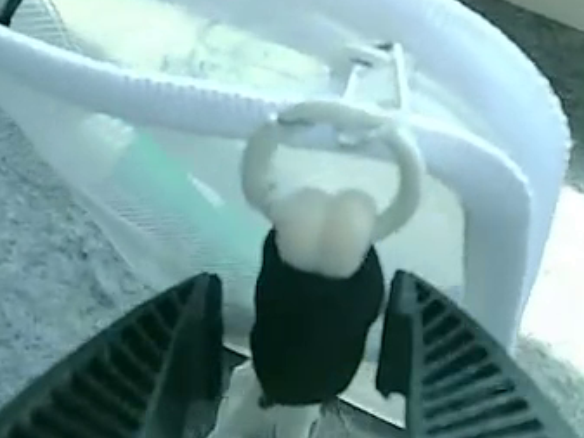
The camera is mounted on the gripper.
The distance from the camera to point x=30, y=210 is 14.1 in.
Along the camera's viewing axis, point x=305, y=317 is 4.7 in out.
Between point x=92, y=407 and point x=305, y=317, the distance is 1.4 in.
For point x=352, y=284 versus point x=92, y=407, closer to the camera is point x=92, y=407.
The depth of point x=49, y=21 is 6.2 in.
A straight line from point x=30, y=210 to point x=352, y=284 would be 10.7 in long.
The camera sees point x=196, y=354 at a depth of 4.6 in.
